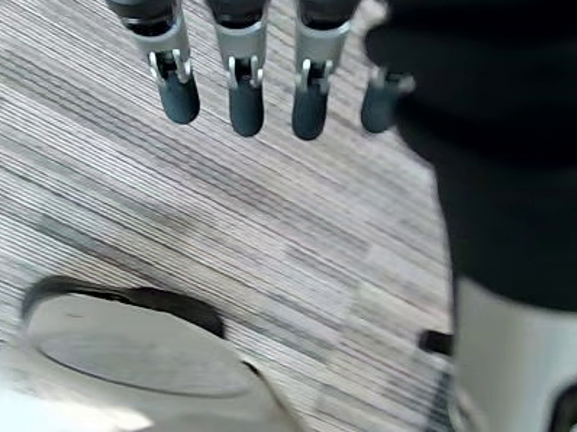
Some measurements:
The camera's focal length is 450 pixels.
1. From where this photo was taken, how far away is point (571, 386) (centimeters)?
5.4 cm.
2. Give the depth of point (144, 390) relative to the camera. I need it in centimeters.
16.5 cm.
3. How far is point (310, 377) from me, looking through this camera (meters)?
0.454 m.
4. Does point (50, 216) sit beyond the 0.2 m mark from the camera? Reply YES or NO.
YES.
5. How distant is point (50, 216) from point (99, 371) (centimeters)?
27.4 cm.
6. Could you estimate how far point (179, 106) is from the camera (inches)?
6.3 in.
